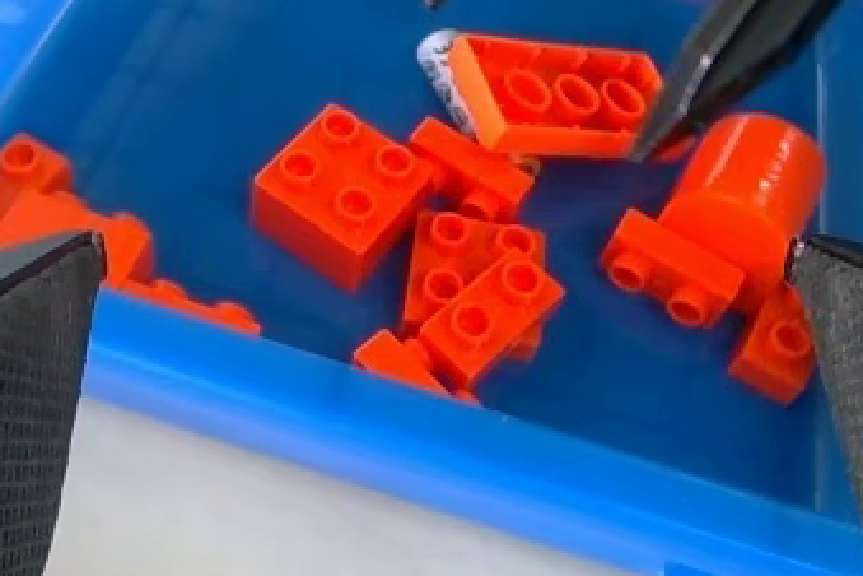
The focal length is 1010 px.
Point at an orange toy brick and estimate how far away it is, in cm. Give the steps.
Location: (342, 192)
Opposite edges: (281, 153), (400, 236)
Size in the image = √((400 - 281)² + (236 - 153)²) = 145 px
True size ≈ 3.3 cm
Depth = focal length × true size / size in the image = 1010 × 3.3 / 145 = 23.0 cm
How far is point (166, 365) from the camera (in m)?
0.161
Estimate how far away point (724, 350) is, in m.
0.232
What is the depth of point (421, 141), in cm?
23.8
